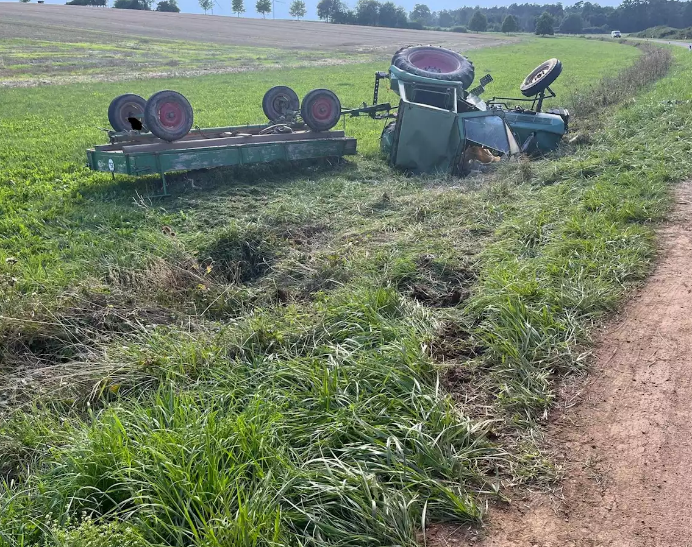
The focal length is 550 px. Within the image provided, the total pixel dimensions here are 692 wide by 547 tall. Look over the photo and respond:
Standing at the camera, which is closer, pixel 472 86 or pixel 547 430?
pixel 547 430

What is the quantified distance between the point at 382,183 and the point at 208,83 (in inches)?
740

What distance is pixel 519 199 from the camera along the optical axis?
744 centimetres

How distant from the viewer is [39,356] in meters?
4.23

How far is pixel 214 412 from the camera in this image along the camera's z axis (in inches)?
120

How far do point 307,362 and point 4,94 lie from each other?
22247mm

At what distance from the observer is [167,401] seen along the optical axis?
329 cm

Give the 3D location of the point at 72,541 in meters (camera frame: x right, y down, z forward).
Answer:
(-1.12, 1.10, 2.30)

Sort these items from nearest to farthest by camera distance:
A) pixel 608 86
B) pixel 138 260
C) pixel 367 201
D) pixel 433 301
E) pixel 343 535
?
1. pixel 343 535
2. pixel 433 301
3. pixel 138 260
4. pixel 367 201
5. pixel 608 86

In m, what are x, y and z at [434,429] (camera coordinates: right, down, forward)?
(0.48, 0.85, 3.03)

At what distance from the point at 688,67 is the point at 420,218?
23910mm

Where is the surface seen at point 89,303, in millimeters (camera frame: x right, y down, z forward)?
(-2168, 249, 4687)

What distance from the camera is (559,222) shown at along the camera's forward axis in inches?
244

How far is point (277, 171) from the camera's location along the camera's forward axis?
957 centimetres

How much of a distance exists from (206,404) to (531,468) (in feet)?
6.19

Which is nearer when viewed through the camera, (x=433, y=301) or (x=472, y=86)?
(x=433, y=301)

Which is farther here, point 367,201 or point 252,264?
point 367,201

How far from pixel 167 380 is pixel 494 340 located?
222cm

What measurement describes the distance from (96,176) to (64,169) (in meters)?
1.00

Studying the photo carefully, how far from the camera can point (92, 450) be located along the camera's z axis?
276 cm

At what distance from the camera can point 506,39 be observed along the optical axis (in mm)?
72245

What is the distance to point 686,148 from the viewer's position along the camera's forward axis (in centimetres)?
934

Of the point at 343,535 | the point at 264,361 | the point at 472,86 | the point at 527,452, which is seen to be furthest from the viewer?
the point at 472,86
